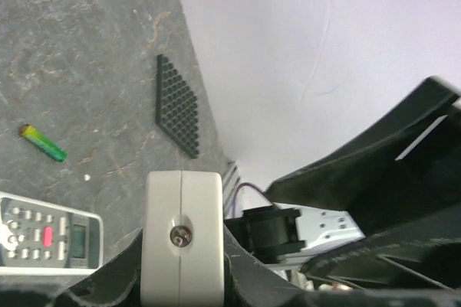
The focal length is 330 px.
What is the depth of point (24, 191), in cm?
25.1
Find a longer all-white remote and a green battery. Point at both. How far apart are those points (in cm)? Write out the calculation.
Longer all-white remote: pixel (4, 233), depth ≈ 21.3 cm
Green battery: pixel (30, 132), depth ≈ 25.6 cm
Difference in the image plane ≈ 7.3 cm
Depth difference = 25.6 − 21.3 = 4.3 cm
Total distance = √(difference in the image plane² + depth difference²) = √(7.3² + 4.3²) = 8.5 cm
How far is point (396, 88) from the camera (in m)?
0.664
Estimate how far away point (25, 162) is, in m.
0.258
